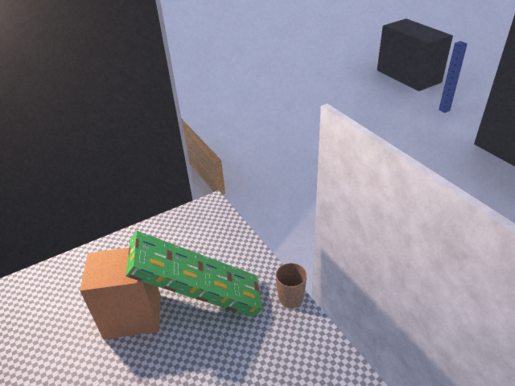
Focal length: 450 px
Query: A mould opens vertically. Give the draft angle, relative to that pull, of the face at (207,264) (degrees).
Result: About 51 degrees
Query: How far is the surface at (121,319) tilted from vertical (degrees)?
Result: About 0 degrees
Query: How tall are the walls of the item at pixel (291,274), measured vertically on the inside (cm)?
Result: About 6.0 centimeters
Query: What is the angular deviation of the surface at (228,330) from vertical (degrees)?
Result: About 90 degrees
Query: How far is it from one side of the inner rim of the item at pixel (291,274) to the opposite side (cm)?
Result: About 5.0 centimeters
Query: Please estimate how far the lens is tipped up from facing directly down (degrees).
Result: About 50 degrees
